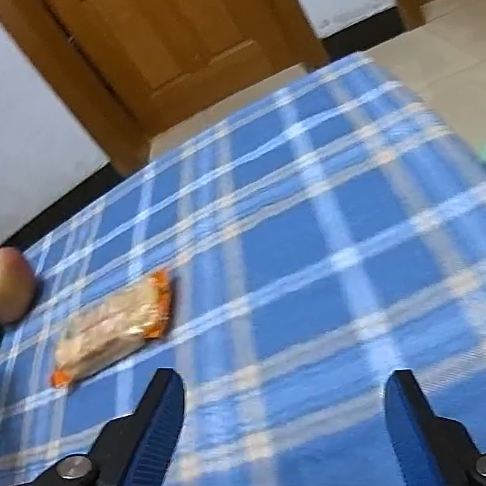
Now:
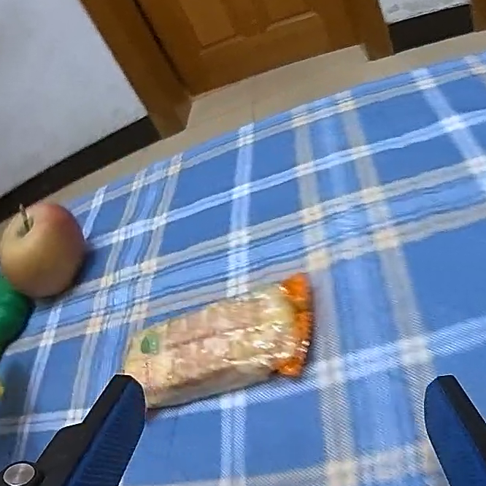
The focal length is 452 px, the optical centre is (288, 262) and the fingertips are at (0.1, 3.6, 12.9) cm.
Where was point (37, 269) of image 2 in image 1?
[1, 299]
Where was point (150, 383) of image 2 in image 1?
[68, 358]
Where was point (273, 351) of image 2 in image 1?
[142, 322]
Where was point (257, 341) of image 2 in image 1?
[133, 316]
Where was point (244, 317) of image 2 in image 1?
[126, 303]
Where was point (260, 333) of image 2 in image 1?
[136, 311]
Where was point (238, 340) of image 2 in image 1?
[121, 319]
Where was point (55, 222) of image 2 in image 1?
[11, 261]
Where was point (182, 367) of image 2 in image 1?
[87, 343]
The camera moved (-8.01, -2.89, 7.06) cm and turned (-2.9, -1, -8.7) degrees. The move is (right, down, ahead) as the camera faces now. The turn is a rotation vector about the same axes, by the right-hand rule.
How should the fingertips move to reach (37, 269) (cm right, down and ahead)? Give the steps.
Same point in image 1: (1, 299)
Lens distortion: too large to triangulate
Depth by eye: about 28.3 cm
Right of the camera: about -17.7 cm
Down from the camera: about 0.5 cm
Offset = (right, down, depth) - fingertips = (-17.7, 0.5, 28.3) - (0.1, 3.6, 12.9) = (-17.8, -3.1, 15.4) cm
Between the fingers? no
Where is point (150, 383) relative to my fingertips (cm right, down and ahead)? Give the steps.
Same point in image 1: (68, 358)
Lens distortion: significant, but it mostly cancels in the depth
Corrected for the turn = (68, 358) rotated by (2.9, 1, 8.7) degrees = (69, 301)
Shift in y = 301 - 383 = -82 px
Pixels from centre = 301 - 262 = 39 px
Depth = (focal length * move down - pixels from centre * move ahead) / shift = (452 * (-2.89) - 39 * 7.06) / (-82) = (-1306.28 - 275.34) / (-82) = -1581.62 / (-82) = 19.3 cm
Right of the camera: about -6.3 cm
Down from the camera: about 5.5 cm
Offset = (right, down, depth) - fingertips = (-6.3, 5.5, 19.3) - (0.1, 3.6, 12.9) = (-6.4, 1.9, 6.4) cm
Between the fingers? no
